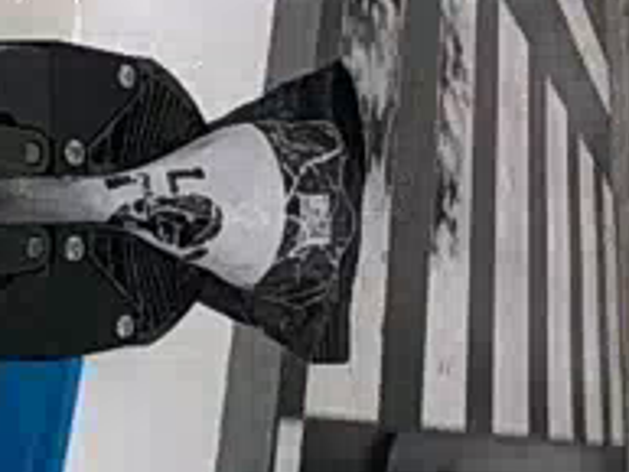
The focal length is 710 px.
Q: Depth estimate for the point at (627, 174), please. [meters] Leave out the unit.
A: 6.36
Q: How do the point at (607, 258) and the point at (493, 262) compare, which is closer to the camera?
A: point at (493, 262)
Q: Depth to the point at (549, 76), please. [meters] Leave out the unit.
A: 4.44
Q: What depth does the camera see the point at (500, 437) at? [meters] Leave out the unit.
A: 3.11
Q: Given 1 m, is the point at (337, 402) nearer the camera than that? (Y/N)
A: N.
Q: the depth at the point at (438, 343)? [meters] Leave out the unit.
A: 2.63
